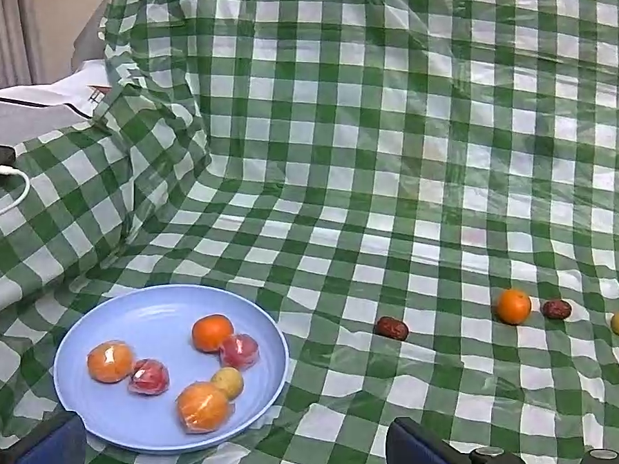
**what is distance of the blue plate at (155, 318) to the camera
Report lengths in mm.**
Roughly 495 mm.

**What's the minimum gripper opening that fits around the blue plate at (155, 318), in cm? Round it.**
roughly 20 cm

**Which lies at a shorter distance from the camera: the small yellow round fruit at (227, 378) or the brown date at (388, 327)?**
The small yellow round fruit, I think.

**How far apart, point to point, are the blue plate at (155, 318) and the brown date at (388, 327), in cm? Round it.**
Estimated: 22 cm.

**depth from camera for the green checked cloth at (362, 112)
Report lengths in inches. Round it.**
Estimated at 26 in.

